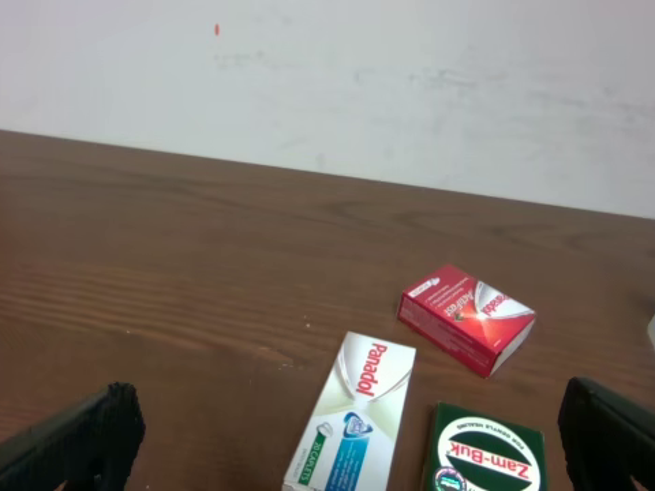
Question: Which side should the gripper move toward to decrease its distance from the red Panadol box at (475,321)?
A: right
B: left
Answer: A

Question: The small dark green cardboard box at (487,450) is where the white Panadol box at (341,463) has to end up. Which way does it move, left or right?
A: right
B: left
Answer: A

Question: Toward the red Panadol box at (475,321): does the white Panadol box at (341,463) go closer to the camera or farther from the camera?
A: farther
B: closer
Answer: A

Question: To narrow the gap to the small dark green cardboard box at (487,450), which vertical direction should the gripper move in the picture?
A: down
B: up
Answer: A

Question: is the white Panadol box at (341,463) down or up from the red Panadol box at (475,321) in the photo? select one
A: up
B: down
Answer: B

